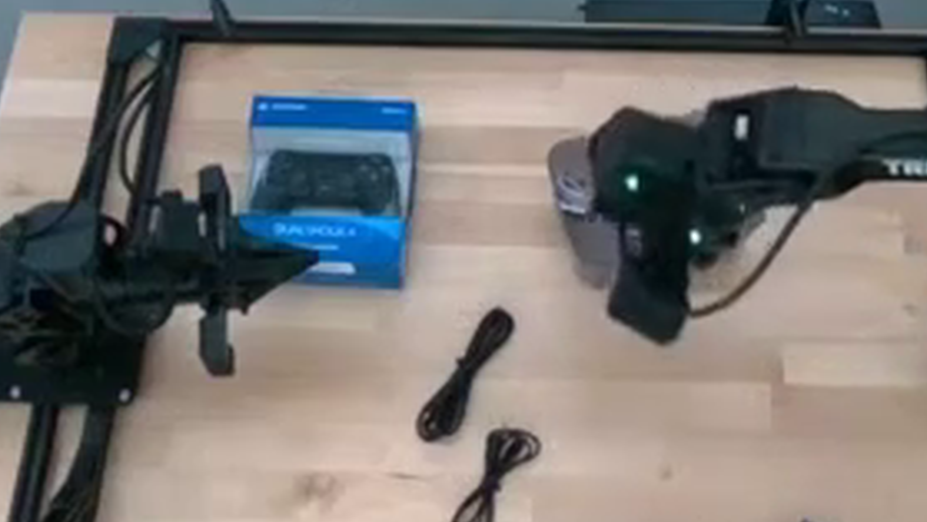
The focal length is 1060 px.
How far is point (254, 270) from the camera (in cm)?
88.7
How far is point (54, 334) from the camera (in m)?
0.911
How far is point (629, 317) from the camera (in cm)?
82.5
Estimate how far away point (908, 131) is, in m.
0.694
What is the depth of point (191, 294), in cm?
88.2
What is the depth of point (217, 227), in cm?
91.9
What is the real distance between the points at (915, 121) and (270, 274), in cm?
53.1
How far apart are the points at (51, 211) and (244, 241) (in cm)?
15.4
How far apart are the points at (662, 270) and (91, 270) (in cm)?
44.7
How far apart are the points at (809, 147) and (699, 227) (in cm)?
13.4
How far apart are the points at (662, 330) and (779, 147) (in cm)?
18.9
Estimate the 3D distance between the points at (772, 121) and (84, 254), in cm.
51.5
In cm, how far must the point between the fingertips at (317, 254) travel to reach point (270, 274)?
4.2
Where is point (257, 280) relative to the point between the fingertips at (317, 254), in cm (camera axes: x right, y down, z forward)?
-5.0, 2.3, -0.6
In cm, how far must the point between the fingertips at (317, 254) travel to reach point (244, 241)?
6.2
